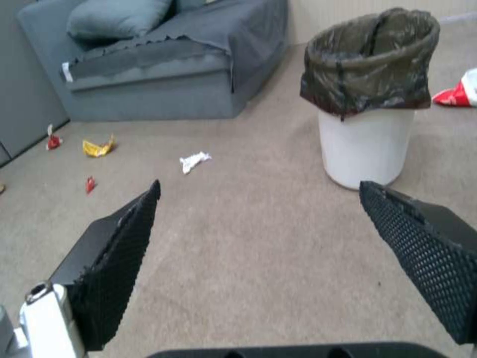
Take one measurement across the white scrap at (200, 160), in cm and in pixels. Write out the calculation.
Real size ≈ 11.2 cm
Edges: (181, 166), (211, 157)
Size in pixels = √((211 - 181)² + (166 - 157)²) = 31 px
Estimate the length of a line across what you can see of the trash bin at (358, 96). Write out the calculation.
Real size ≈ 27.0 cm
Edges: (301, 89), (430, 105)
Size in pixels = √((430 - 301)² + (105 - 89)²) = 130 px
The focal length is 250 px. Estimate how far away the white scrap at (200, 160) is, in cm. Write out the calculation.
Depth = focal length · real size / size in pixels = 250 · 11.2 / 31 = 90.3 cm
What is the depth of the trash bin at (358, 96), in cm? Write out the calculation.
Depth = focal length · real size / size in pixels = 250 · 27.0 / 130 = 51.9 cm
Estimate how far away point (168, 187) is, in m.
0.841
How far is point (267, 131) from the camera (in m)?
0.961
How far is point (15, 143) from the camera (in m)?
1.580
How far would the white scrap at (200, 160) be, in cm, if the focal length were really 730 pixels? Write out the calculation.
Depth = focal length · real size / size in pixels = 730 · 11.2 / 31 = 263.7 cm
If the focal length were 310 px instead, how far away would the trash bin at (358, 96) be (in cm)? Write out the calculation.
Depth = focal length · real size / size in pixels = 310 · 27.0 / 130 = 64.4 cm
